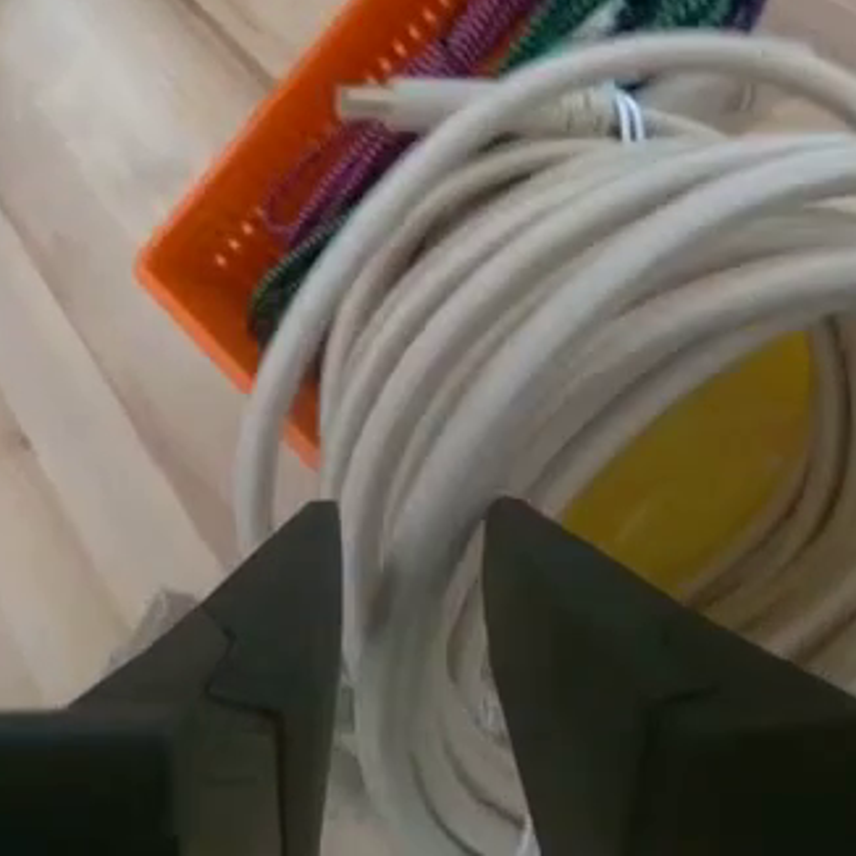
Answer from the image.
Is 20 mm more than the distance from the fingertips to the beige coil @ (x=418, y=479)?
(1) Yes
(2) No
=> 1
